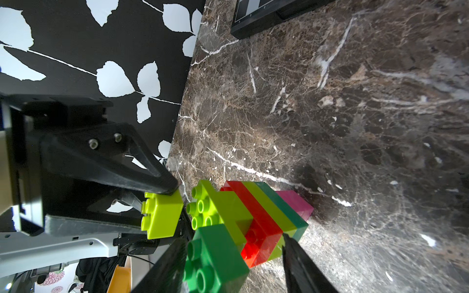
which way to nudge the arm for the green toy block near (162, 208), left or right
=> left
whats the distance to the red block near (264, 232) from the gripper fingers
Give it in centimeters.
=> 3.3 cm
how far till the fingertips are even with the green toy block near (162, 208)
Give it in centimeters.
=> 2.5 cm
